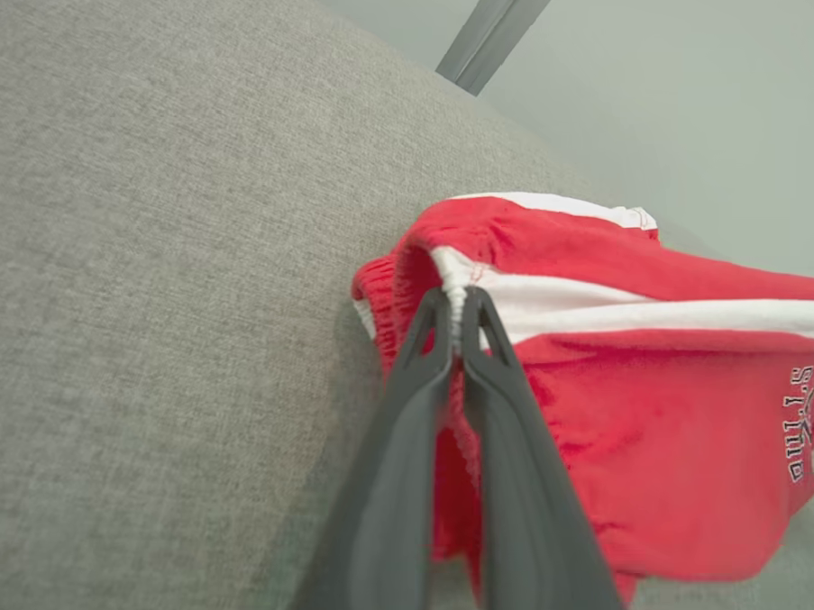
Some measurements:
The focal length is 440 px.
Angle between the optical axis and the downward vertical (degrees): 41
